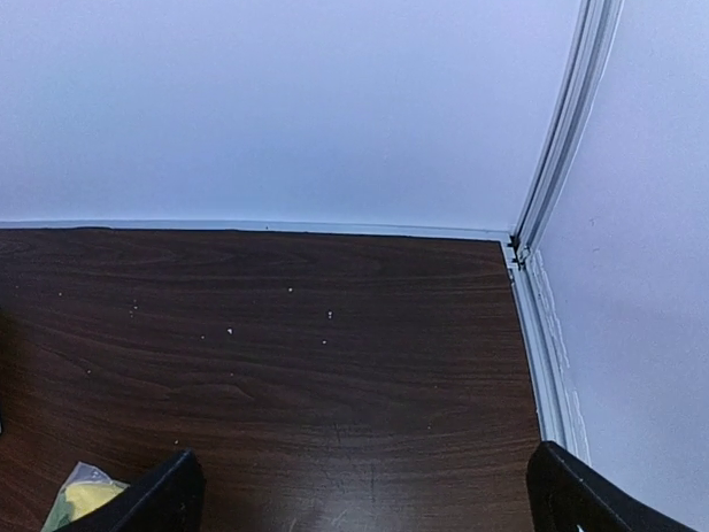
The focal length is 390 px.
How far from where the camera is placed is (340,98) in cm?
41.4

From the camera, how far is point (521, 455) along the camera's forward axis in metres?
0.32

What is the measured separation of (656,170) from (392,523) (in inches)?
14.81

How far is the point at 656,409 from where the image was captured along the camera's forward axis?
0.23 m

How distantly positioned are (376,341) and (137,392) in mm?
264

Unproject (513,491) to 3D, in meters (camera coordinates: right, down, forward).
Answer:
(0.144, 0.205, 0.294)

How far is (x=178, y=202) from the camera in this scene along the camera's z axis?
53.3 centimetres

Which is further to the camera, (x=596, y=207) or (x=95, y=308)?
(x=95, y=308)

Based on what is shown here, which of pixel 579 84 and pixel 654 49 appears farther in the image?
pixel 579 84

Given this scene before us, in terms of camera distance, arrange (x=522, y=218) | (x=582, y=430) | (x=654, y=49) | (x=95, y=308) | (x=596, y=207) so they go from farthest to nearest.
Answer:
(x=522, y=218) → (x=95, y=308) → (x=596, y=207) → (x=582, y=430) → (x=654, y=49)

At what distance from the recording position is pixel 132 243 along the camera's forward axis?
0.51 metres

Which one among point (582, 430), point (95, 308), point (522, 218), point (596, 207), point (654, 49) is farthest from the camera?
point (522, 218)

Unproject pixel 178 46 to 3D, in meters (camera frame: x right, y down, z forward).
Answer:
(-0.201, -0.250, 0.366)

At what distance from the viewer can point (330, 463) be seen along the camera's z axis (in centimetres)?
31.9

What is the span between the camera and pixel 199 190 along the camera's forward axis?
1.691 feet

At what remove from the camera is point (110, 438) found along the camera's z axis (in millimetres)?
318

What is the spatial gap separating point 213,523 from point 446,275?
372 mm

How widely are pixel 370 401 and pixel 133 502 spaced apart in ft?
1.03

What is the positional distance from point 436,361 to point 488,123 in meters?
0.28

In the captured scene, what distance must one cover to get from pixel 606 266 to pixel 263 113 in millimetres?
415

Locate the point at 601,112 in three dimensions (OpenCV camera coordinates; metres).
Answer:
(0.261, -0.163, 0.334)

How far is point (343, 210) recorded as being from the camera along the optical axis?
53.2 centimetres
